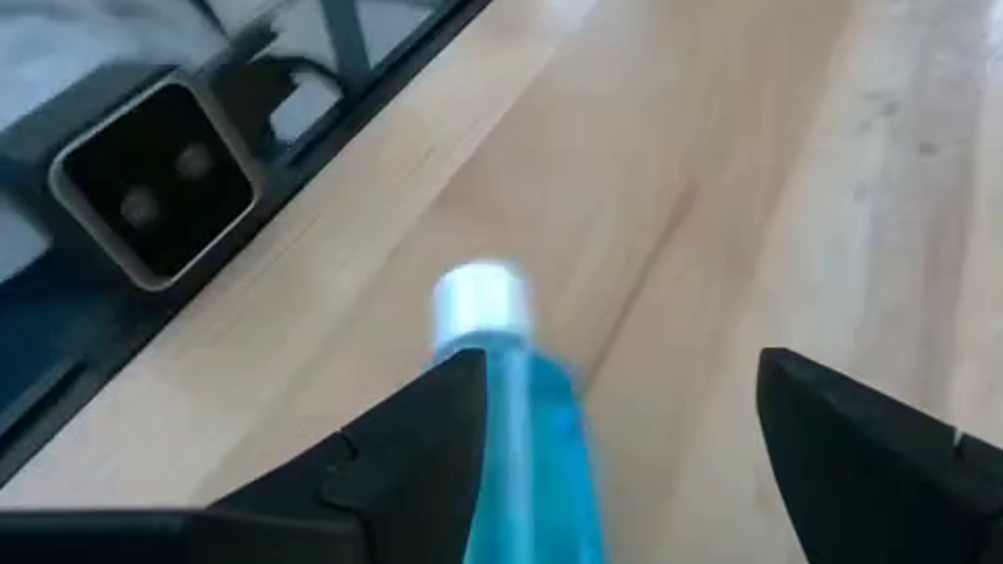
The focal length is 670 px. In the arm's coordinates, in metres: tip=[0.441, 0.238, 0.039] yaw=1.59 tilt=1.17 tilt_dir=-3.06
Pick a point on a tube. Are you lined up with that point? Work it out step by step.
Tube: at (521, 485)
Spot straight below the gripper: (634, 484)
Gap right in the picture ≈ -0.020 m
Gap up in the picture ≈ -0.007 m
Picture right, in the arm's axes = (cos(yaw), sin(yaw)) = (cos(1.59), sin(1.59)) = (-0.019, 1.000)
Picture up, in the arm's axes = (-sin(yaw), cos(yaw)) = (-1.000, -0.019)
Move = gap right × picture right + gap up × picture up = -0.020 × (-0.019, 1.000) + (-0.007) × (-1.000, -0.019) = (0.007, -0.020) m
Target = tip + move = (0.441, 0.238) + (0.007, -0.020) = (0.448, 0.218) m
Distance to move = √(0.007² + (-0.020)²) = 0.021 m
Lined up (within 0.02 m)? 0.021 ≥ 0.02, so no
